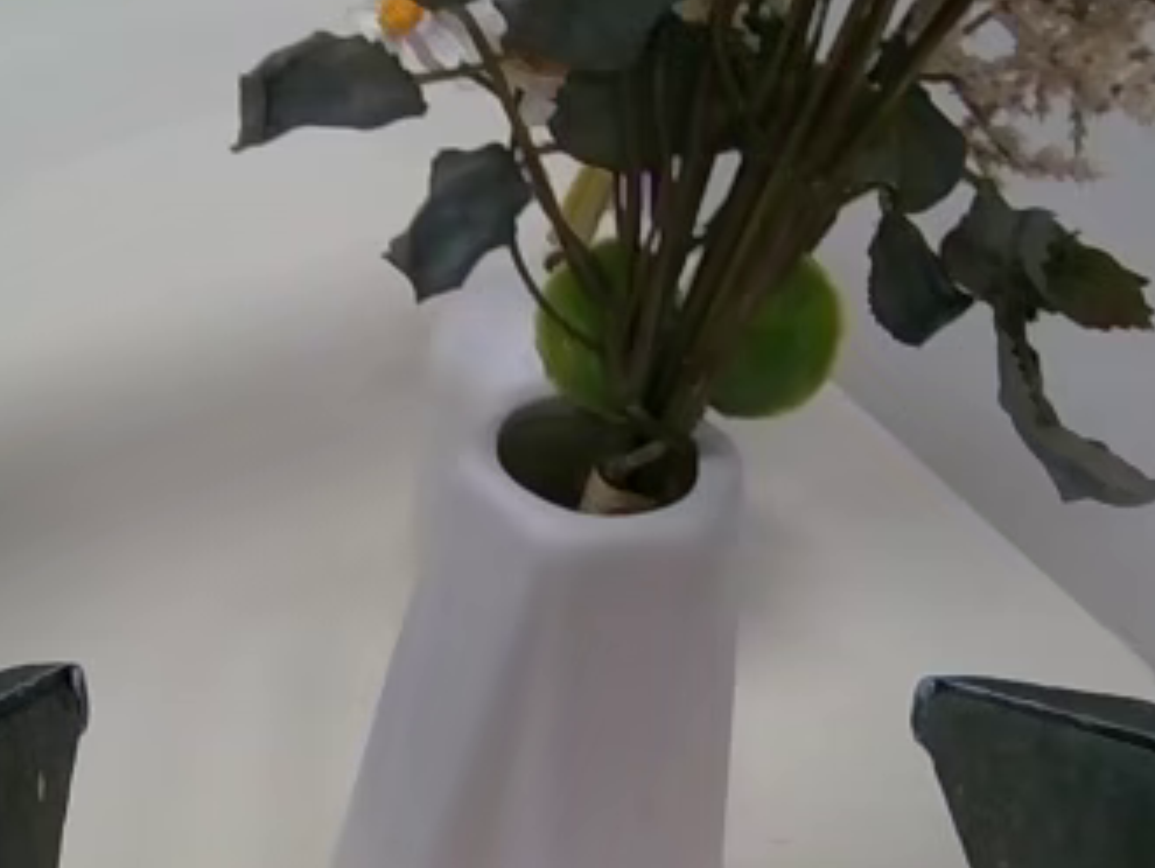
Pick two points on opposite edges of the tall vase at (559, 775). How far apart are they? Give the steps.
Real size ≈ 6.3 cm
Edge pixels: (368, 748), (725, 799)
Apparent size = √((725 − 368)² + (799 − 748)²) = 361 px
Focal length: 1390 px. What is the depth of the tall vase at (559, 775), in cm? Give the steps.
Distance from the camera = focal length × real size / apparent size = 1390 × 6.3 / 361 = 24.3 cm
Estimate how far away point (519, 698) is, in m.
0.210
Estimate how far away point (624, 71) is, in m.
0.169
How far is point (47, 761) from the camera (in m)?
0.095
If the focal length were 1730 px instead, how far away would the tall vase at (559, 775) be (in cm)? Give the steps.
Distance from the camera = focal length × real size / apparent size = 1730 × 6.3 / 361 = 30.2 cm
